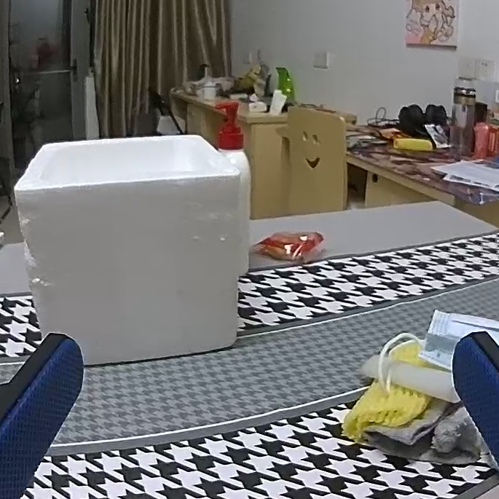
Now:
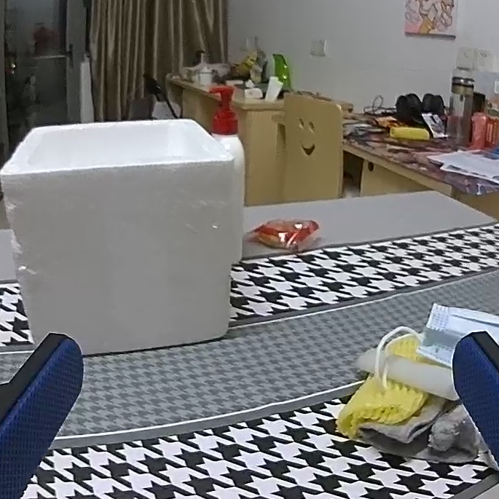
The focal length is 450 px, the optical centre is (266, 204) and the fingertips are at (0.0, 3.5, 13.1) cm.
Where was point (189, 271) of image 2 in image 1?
[197, 282]
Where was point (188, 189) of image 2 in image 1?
[195, 203]
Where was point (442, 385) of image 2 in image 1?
[444, 388]
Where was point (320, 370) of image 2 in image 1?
[325, 376]
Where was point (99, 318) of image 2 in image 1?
[111, 328]
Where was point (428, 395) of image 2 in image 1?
[430, 398]
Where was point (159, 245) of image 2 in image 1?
[168, 257]
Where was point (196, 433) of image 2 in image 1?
[206, 438]
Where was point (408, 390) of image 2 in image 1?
[411, 393]
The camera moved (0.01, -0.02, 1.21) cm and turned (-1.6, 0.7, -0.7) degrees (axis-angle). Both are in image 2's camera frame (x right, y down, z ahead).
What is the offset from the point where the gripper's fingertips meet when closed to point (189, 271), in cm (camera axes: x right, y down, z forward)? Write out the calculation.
In image 1: (197, 282)
Lens distortion: small
Corrected for the turn = (197, 282) rotated by (1.6, -0.7, 0.7) degrees = (191, 268)
Parallax in y = 268 - 271 = -3 px, too small to triangulate
Depth by eye ≈ 34.0 cm
Right of the camera = (x - centre x) · depth / focal length = (189 - 266) · 34.0 / 450 = -5.8 cm
Down from the camera = (y - centre y) · depth / focal length = (271 - 204) · 34.0 / 450 = 5.1 cm
Offset = (right, down, depth) - fingertips = (-5.8, 5.1, 34.0) - (0.0, 3.5, 13.1) = (-5.8, 1.6, 20.9) cm
Between the fingers? no
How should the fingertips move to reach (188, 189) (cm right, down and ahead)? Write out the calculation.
In image 1: (195, 203)
Lens distortion: small
Corrected for the turn = (195, 203) rotated by (1.6, -0.7, 0.7) degrees = (189, 190)
Parallax in x = 189 - 188 = 1 px, too small to triangulate
Depth by eye ≈ 31.7 cm
Right of the camera = (x - centre x) · depth / focal length = (188 - 266) · 31.7 / 450 = -5.5 cm
Down from the camera = (y - centre y) · depth / focal length = (189 - 204) · 31.7 / 450 = -1.1 cm
Offset = (right, down, depth) - fingertips = (-5.5, -1.1, 31.7) - (0.0, 3.5, 13.1) = (-5.5, -4.6, 18.6) cm
Between the fingers? no
